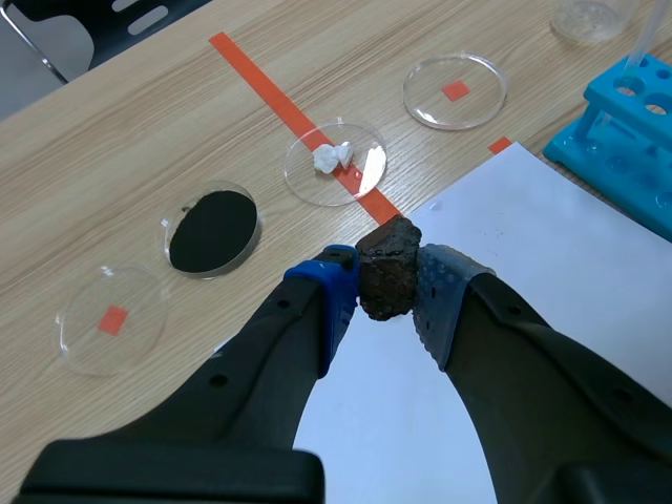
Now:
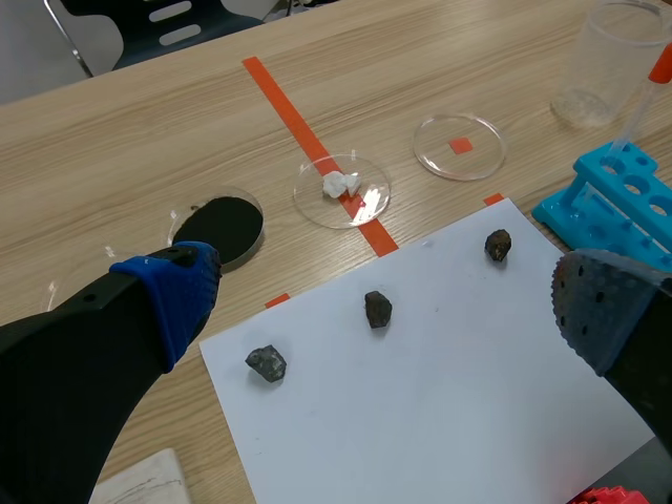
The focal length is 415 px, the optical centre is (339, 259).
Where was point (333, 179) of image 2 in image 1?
[323, 153]
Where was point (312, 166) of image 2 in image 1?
[299, 142]
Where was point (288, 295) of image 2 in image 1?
hidden
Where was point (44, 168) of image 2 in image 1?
[30, 193]
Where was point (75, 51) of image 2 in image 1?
[44, 60]
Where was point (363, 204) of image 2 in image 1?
[359, 174]
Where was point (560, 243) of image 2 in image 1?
[579, 181]
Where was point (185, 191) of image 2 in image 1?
[173, 193]
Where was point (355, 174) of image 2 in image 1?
[346, 144]
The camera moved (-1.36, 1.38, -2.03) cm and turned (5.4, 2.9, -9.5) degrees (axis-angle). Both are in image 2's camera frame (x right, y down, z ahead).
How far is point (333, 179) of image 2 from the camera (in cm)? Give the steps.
Match in image 1: (323, 153)
Lens distortion: small
With the camera's turn undone = (323, 153) rotated by (-5.4, -2.9, 9.5) degrees = (317, 191)
Disparity in x = 317 - 333 = -16 px
Pixels from centre = 317 - 339 = -22 px
Depth = (focal length * move right - pixels from centre * move ahead) / disparity = (415 * (-1.36) - (-22) * (-2.03)) / (-16) = (-564.4 - 44.66) / (-16) = -609.06 / (-16) = 38.1 cm
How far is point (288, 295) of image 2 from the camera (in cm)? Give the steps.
Match in image 1: hidden, so can't triangulate
Estimated depth ≈ 33.5 cm
